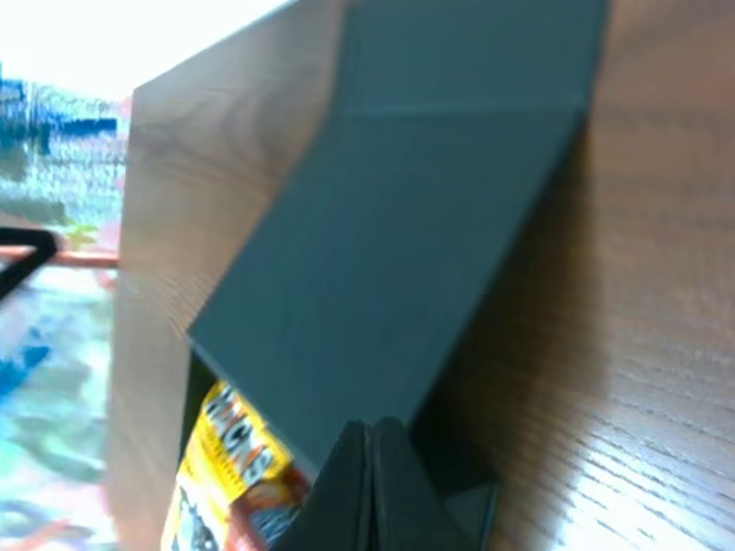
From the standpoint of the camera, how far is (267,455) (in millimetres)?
273

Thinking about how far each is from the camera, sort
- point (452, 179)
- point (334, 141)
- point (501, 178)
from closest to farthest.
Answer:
point (501, 178) → point (452, 179) → point (334, 141)

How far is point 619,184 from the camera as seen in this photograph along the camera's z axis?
186 mm

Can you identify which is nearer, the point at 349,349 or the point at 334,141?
the point at 349,349

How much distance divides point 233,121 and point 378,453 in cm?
48.3

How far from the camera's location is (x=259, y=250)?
1.048 ft

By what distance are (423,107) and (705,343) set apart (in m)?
0.18

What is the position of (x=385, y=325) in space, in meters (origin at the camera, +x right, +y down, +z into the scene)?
(0.008, 0.021, 0.210)

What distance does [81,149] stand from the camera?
3.581 feet

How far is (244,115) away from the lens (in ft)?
1.58

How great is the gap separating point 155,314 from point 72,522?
0.93 m

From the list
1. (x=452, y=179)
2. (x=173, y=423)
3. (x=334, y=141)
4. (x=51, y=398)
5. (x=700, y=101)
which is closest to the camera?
(x=700, y=101)

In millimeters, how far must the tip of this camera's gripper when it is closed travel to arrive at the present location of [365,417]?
100

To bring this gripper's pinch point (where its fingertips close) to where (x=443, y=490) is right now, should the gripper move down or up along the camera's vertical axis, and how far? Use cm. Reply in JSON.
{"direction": "down", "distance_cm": 5.7}

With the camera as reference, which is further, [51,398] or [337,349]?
[51,398]

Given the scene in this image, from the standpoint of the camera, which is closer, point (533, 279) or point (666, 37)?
point (666, 37)

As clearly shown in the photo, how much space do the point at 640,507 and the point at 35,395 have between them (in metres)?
1.33

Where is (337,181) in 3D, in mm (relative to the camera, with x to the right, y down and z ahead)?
(-18, -56, 296)

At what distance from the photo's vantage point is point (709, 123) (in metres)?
0.16

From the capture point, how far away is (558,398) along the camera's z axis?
20.3 cm

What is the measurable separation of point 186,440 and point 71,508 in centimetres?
122.2

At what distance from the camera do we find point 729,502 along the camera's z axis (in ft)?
0.51

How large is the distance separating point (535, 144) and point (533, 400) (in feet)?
0.35

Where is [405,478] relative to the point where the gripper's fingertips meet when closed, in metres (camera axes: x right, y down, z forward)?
(0.006, -0.006, -0.026)

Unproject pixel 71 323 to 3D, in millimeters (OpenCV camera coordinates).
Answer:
(-700, 114, 1166)

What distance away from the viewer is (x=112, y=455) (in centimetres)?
93.0

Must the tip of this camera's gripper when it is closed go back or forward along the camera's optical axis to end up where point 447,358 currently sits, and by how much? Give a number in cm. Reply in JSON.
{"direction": "forward", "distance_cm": 8.8}
